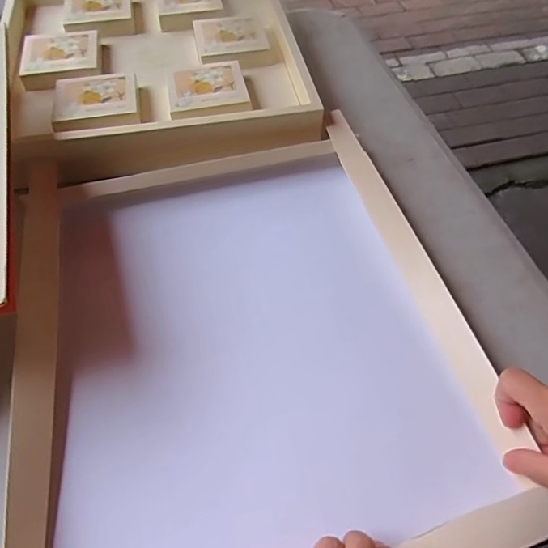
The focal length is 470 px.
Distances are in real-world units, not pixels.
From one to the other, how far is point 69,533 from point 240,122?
0.402 m

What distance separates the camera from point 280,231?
1.541 ft

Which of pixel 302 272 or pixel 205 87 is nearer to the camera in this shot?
pixel 302 272

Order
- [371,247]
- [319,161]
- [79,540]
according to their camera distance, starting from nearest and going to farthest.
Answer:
[79,540] < [371,247] < [319,161]

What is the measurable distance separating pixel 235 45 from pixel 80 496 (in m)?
0.508

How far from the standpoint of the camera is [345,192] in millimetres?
473

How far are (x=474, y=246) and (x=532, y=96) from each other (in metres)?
1.890

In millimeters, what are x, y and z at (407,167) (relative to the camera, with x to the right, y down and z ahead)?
(148, -118, 522)

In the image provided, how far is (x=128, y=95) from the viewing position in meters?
0.513

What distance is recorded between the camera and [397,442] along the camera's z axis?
0.394 metres

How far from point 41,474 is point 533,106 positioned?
2.238 metres

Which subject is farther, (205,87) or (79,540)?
(205,87)

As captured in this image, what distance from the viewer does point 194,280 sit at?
448 millimetres

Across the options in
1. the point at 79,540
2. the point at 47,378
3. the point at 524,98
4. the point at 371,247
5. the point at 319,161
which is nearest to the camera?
the point at 79,540

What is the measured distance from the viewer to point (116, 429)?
14.86 inches

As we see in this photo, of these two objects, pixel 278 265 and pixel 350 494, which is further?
pixel 278 265

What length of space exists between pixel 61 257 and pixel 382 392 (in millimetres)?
304

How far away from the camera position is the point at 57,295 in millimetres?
404

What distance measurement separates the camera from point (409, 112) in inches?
23.18

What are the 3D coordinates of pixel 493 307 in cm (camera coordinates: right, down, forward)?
(19.6, 3.0, 42.1)

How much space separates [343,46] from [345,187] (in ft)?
0.997

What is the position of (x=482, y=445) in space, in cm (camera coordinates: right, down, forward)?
(15.7, 13.0, 35.8)

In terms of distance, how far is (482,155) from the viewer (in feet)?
5.770
